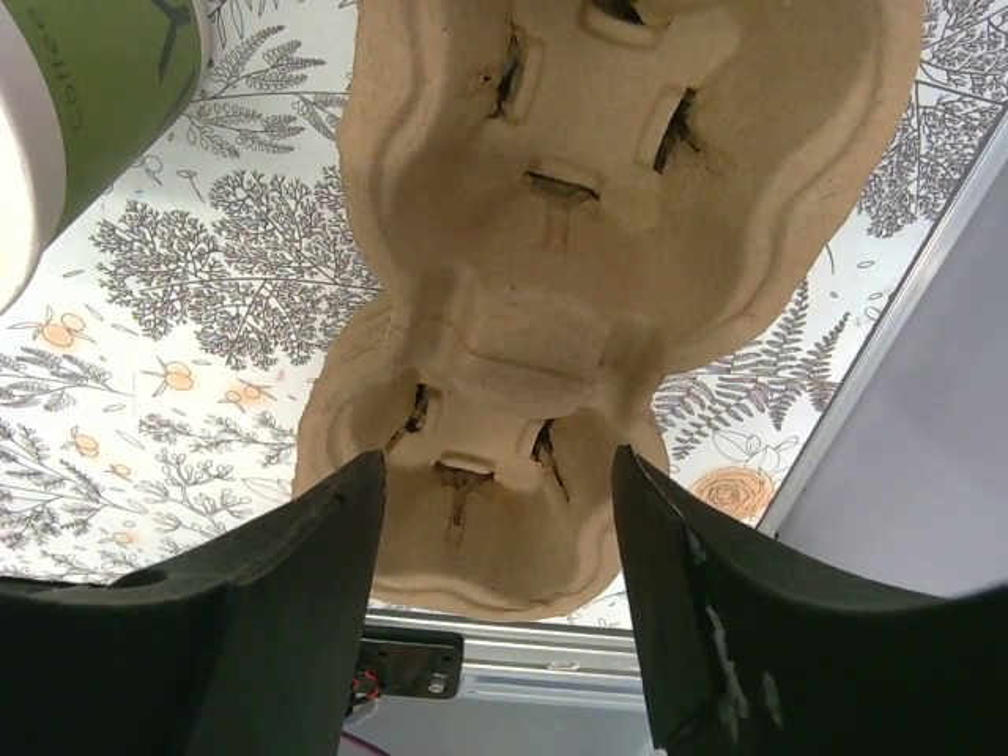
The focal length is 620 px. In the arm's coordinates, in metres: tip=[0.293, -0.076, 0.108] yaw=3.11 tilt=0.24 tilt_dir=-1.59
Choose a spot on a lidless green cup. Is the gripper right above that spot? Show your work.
Lidless green cup: at (100, 74)
Where the gripper would land: (500, 412)
Gap right in the picture ≈ -0.078 m
Gap up in the picture ≈ 0.082 m
Picture right, in the arm's axes = (cos(yaw), sin(yaw)) = (cos(3.11), sin(3.11)) = (-1.000, 0.032)
Picture up, in the arm's axes = (-sin(yaw), cos(yaw)) = (-0.032, -1.000)
Move = gap right × picture right + gap up × picture up = -0.078 × (-1.000, 0.032) + 0.082 × (-0.032, -1.000) = (0.075, -0.084) m
Target = tip + move = (0.293, -0.076) + (0.075, -0.084) = (0.368, -0.160) m
Distance to move = √(0.075² + (-0.084)²) = 0.113 m
Lined up (within 0.02 m)? 0.113 ≥ 0.02, so no
